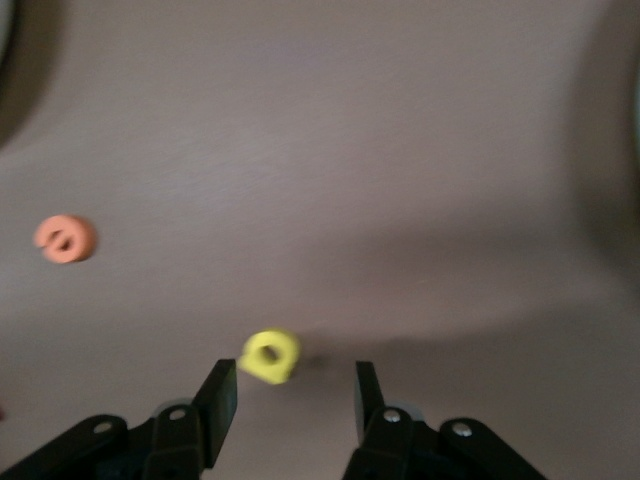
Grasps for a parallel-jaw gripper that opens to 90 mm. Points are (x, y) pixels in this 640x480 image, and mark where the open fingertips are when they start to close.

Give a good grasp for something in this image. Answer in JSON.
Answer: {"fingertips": [[231, 335], [314, 369]]}

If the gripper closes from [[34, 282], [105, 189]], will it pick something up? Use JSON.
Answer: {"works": true}

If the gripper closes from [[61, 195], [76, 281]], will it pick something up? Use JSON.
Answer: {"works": true}

